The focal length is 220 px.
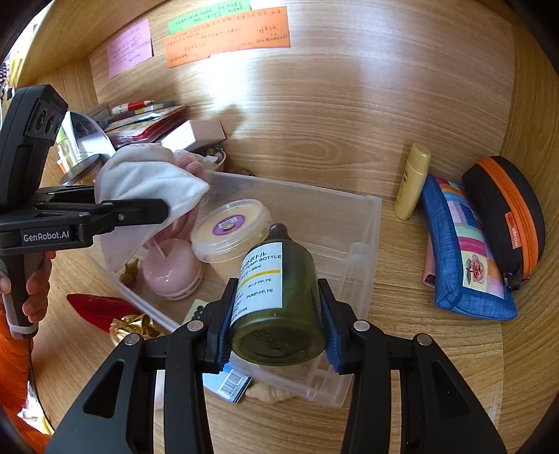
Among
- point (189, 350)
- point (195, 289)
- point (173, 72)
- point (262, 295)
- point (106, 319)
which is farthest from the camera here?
point (173, 72)

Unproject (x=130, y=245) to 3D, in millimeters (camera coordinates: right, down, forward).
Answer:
(-113, 11, 140)

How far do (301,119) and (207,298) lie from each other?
25.3 cm

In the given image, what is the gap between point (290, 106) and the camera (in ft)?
0.848

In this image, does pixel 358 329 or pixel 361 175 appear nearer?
pixel 358 329

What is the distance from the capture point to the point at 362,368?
55 mm

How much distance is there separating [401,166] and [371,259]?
0.208m

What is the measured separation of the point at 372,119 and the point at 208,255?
0.831 feet

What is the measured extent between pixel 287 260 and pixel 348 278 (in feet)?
0.429

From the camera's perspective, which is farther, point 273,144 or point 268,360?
point 273,144

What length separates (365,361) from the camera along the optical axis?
56 mm

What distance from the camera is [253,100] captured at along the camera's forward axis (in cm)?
26.6

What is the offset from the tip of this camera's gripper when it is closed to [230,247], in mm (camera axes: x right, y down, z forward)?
(-33, -26, 19)

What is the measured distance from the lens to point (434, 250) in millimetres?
174

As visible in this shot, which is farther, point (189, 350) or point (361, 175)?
point (361, 175)

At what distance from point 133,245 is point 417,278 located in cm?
27.6

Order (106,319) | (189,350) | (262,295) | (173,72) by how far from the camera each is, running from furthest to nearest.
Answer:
(173,72) → (106,319) → (262,295) → (189,350)

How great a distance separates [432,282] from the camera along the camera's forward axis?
0.184m

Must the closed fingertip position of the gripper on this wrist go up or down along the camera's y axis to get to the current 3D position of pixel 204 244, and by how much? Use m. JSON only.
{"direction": "up", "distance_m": 0.027}

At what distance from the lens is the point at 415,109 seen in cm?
19.8

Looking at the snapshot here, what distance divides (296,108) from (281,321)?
10.74 inches

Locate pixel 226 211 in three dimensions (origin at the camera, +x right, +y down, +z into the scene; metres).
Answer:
(-0.043, -0.018, 0.187)

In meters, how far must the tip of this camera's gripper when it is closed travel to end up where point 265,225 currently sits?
0.052

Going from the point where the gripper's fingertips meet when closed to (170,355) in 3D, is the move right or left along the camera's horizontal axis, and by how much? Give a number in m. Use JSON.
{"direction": "left", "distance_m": 0.037}

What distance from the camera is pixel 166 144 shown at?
0.273 meters

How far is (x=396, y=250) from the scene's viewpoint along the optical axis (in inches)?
8.98

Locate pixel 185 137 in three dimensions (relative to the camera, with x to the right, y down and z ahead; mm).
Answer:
(-123, -128, 256)
